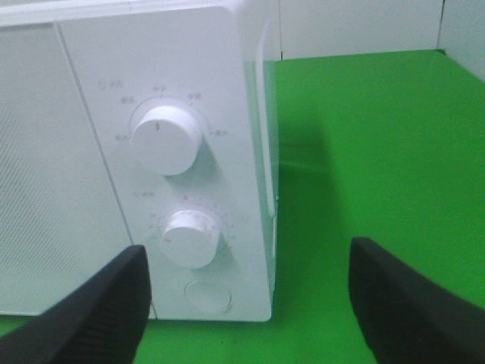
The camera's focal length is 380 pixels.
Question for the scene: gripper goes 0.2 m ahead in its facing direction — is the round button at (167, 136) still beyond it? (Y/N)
N.
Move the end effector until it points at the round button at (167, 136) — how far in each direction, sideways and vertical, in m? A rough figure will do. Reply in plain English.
0.04 m left and 0.02 m up, roughly.
